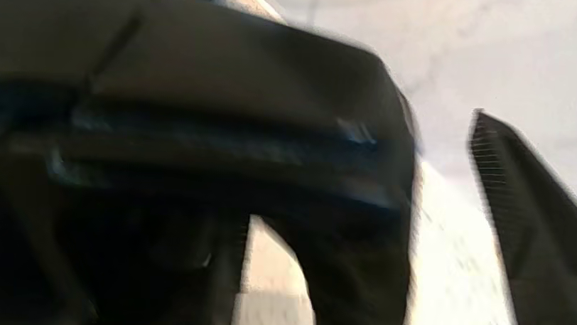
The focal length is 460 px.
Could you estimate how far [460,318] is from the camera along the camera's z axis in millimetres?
238

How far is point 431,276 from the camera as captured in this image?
0.256m

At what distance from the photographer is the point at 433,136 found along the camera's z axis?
0.256m

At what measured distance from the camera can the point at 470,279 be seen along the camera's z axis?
0.775 ft

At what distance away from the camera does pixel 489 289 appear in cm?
22.9

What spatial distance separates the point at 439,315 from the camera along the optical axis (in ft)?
0.785

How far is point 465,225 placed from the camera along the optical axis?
0.234m

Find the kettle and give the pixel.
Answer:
(90,103)
